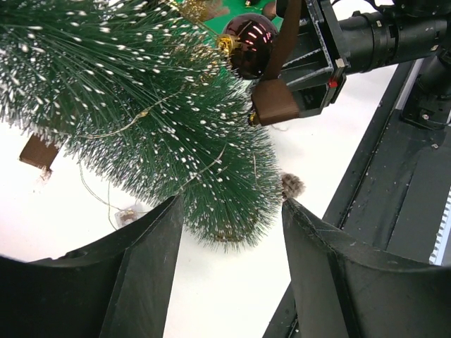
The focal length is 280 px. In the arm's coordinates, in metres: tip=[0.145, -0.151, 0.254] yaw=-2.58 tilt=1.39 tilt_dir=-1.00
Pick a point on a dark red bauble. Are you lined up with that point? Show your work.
Dark red bauble: pixel (256, 33)
Where the gripper would land if it went straight down: (239, 276)
Error right in the picture: about 0.017 m
Error up in the picture: about 0.086 m
Picture right, in the arm's axes = (cos(yaw), sin(yaw)) = (cos(-2.58), sin(-2.58)) = (-0.846, -0.533)
Picture up, in the arm's axes = (-sin(yaw), cos(yaw)) = (0.533, -0.846)
Move = error right * picture right + error up * picture up = 0.017 * (-0.846, -0.533) + 0.086 * (0.533, -0.846) = (0.031, -0.082) m
Goal = tip + move = (0.145, -0.151) + (0.031, -0.082) = (0.176, -0.233) m
Length of the move = sqrt(0.031^2 + (-0.082)^2) = 0.088 m
Lined up (within 0.02 m)? 0.088 >= 0.02, so no
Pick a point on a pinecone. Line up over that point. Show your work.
Pinecone: pixel (293, 186)
Where the gripper would land if it went straight down: (239, 276)
Error right in the picture: about 0.082 m
Error up in the picture: about 0.126 m
Picture right, in the arm's axes = (cos(yaw), sin(yaw)) = (cos(-2.58), sin(-2.58)) = (-0.846, -0.533)
Picture up, in the arm's axes = (-sin(yaw), cos(yaw)) = (0.533, -0.846)
Move = error right * picture right + error up * picture up = 0.082 * (-0.846, -0.533) + 0.126 * (0.533, -0.846) = (-0.002, -0.150) m
Goal = tip + move = (0.145, -0.151) + (-0.002, -0.150) = (0.143, -0.301) m
Length of the move = sqrt((-0.002)^2 + (-0.150)^2) = 0.150 m
Lined up to begin with (within 0.02 m)? 0.150 >= 0.02, so no
